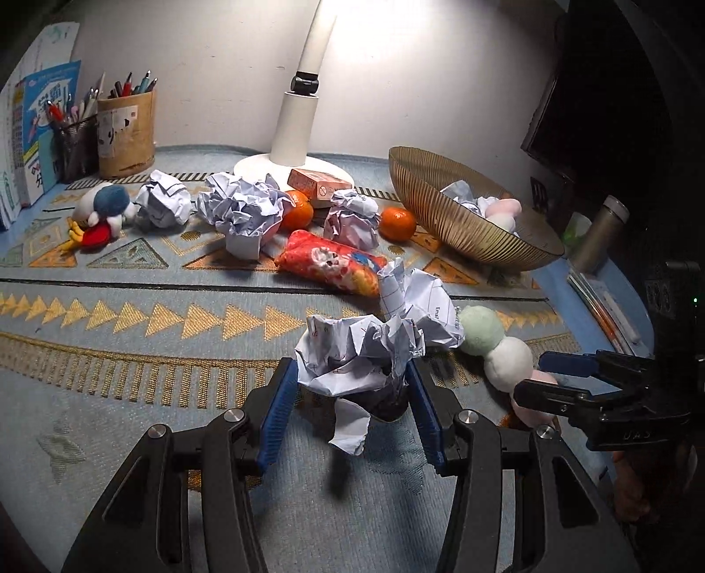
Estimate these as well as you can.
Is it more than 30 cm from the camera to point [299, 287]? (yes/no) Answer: no
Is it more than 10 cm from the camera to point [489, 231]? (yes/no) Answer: yes
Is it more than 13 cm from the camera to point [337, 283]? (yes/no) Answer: yes
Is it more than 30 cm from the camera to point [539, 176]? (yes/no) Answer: yes
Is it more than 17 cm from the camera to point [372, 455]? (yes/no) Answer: no
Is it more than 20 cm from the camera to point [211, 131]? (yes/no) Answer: yes
